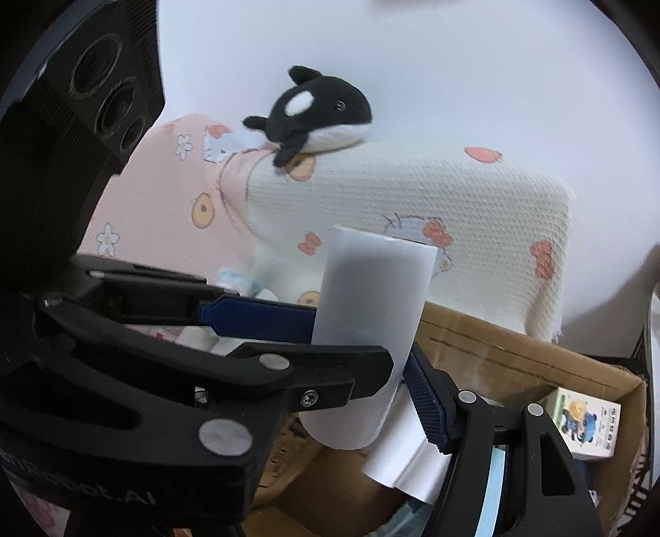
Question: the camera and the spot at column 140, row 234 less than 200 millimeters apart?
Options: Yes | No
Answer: No

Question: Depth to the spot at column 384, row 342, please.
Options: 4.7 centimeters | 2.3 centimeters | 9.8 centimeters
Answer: 9.8 centimeters

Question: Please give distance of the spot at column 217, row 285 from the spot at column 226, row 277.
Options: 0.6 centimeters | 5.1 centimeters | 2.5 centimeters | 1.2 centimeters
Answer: 2.5 centimeters

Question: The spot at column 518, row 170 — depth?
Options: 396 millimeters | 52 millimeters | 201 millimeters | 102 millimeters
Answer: 201 millimeters

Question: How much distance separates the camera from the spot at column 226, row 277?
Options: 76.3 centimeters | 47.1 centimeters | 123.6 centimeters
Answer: 47.1 centimeters

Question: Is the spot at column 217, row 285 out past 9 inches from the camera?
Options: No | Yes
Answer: Yes

